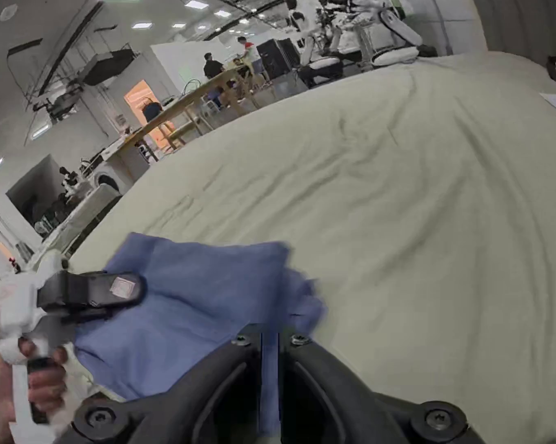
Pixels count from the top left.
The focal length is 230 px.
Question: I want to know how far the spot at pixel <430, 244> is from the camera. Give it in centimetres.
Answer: Somewhere near 17.7cm.

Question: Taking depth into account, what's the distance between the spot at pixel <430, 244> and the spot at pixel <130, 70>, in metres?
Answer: Straight line: 8.479m.

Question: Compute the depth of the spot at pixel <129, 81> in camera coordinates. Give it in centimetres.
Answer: I'd estimate 553.5cm.

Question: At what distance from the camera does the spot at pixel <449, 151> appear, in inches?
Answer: I'd say 9.7in.

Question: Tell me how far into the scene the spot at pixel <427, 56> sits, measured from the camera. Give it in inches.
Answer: Roughly 59.8in.

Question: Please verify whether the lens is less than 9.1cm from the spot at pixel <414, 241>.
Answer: Nope

